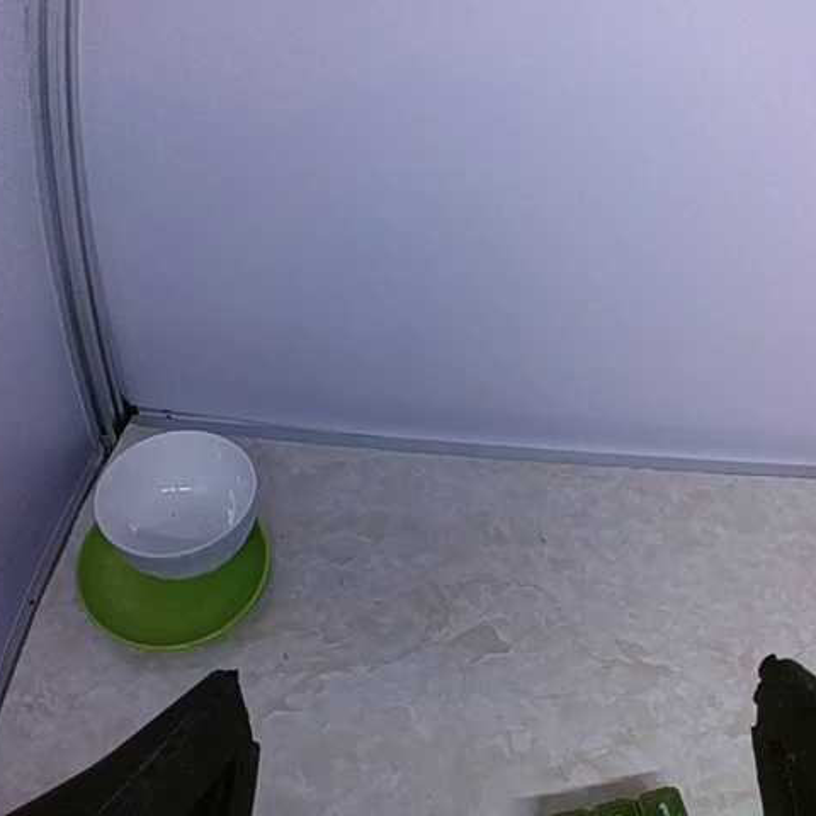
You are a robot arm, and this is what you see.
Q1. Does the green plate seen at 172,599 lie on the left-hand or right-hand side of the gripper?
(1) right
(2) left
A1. 2

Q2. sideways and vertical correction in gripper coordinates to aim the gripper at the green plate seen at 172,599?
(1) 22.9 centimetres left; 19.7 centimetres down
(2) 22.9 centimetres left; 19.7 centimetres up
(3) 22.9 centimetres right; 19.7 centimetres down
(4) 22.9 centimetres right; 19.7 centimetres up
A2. 1

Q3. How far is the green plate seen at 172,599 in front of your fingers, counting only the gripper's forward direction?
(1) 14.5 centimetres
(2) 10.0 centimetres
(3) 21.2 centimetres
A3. 3

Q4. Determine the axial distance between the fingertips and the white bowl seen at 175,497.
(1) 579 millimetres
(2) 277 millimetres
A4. 2

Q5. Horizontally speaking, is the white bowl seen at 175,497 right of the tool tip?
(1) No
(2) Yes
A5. 1

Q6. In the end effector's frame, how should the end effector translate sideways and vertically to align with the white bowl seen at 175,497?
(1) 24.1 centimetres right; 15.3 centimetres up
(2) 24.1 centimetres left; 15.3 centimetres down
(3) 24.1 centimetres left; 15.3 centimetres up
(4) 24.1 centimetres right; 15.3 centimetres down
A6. 2

